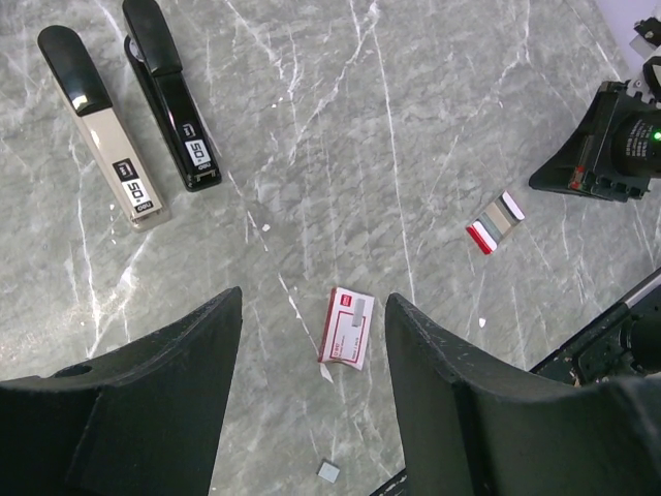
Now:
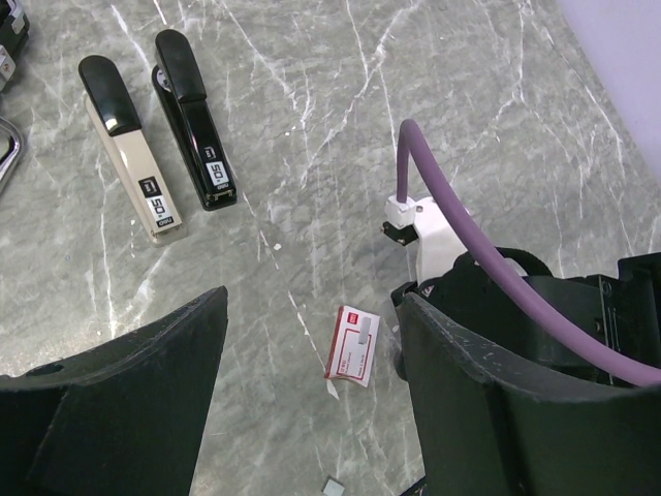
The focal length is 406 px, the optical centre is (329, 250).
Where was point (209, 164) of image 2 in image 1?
[188, 143]
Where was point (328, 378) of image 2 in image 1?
[322, 362]
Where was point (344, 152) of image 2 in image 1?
[335, 124]
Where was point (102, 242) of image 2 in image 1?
[81, 229]
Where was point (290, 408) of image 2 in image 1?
[283, 393]
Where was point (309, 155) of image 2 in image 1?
[298, 128]
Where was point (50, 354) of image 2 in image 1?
[33, 347]
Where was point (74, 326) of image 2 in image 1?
[56, 317]
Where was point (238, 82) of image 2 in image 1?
[219, 50]
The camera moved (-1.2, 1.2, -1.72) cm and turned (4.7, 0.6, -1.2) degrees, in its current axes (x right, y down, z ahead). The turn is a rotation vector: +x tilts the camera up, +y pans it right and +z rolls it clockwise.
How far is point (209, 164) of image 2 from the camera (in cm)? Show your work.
In image 1: (188, 143)
Lens distortion: small
Corrected for the turn = (188, 143) rotated by (-4.7, -0.6, 1.2) degrees = (188, 175)
Shift in x = 188 − 209 = -21 px
Pixels from centre = 188 − 329 = -141 px
Depth = (focal length × move right − pixels from centre × move ahead) ÷ shift = (406 × (-1.2) − (-141) × (-1.72)) ÷ (-21) = (-487.2 − 242.52) ÷ (-21) = -729.72 ÷ (-21) = 34.7 cm
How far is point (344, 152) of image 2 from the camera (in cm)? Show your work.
In image 1: (335, 124)
Lens distortion: small
Corrected for the turn = (335, 124) rotated by (-4.7, -0.6, 1.2) degrees = (333, 160)
Shift in x = 333 − 344 = -11 px
Pixels from centre = 333 − 329 = 4 px
Depth = (focal length × move right − pixels from centre × move ahead) ÷ shift = (406 × (-1.2) − 4 × (-1.72)) ÷ (-11) = (-487.2 − (-6.88)) ÷ (-11) = -480.32 ÷ (-11) = 43.7 cm
